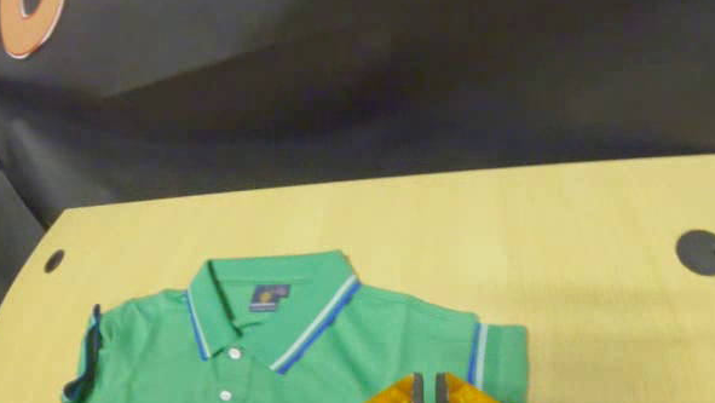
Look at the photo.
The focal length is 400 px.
Taking depth into account, what's the distance between the spot at pixel (549, 38) and the spot at pixel (253, 183)? -> 16 inches
the camera and the spot at pixel (549, 38) more than 24 inches apart? -> no
In three-dimensional space, how far apart are the spot at pixel (551, 338) and the spot at pixel (259, 65)? -> 15 inches
From the viewpoint of this shot, is the spot at pixel (259, 65) under 10 inches away? -> no
What's the camera's distance to the spot at pixel (551, 338)? -> 9 inches
Could you check if the spot at pixel (303, 70) is closer to the camera than 27 inches? -> yes
What's the camera depth reading for the spot at pixel (126, 42)? -> 16 inches
